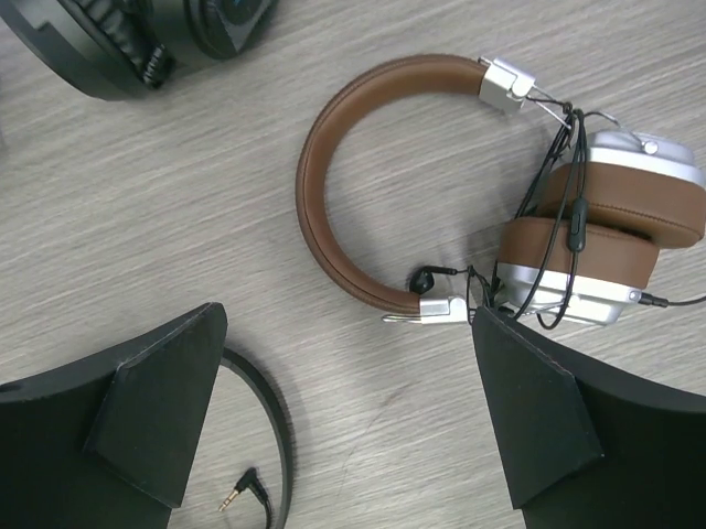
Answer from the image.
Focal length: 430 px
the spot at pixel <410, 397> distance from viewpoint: 279mm
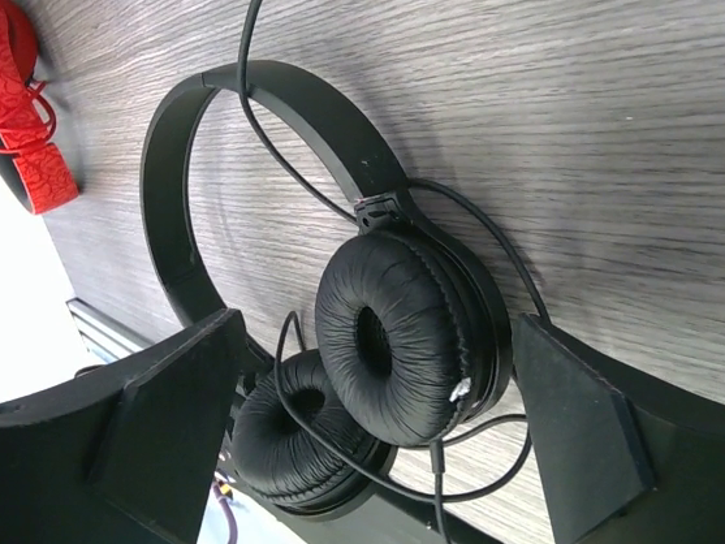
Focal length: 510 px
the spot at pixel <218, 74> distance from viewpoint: 169mm
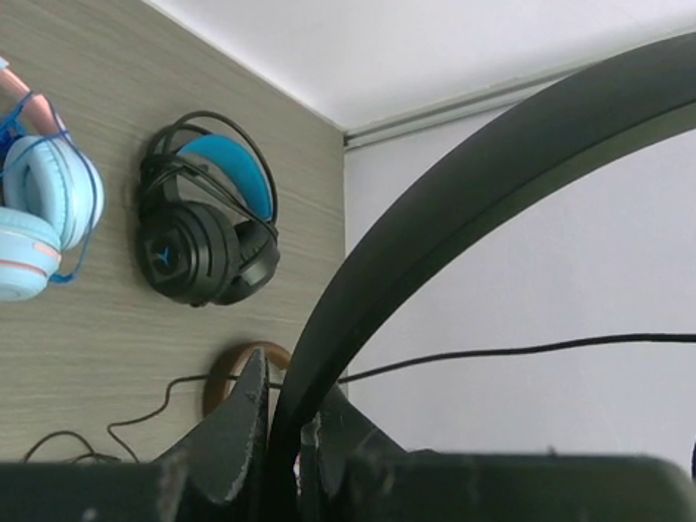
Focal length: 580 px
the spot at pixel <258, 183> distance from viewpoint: 682mm
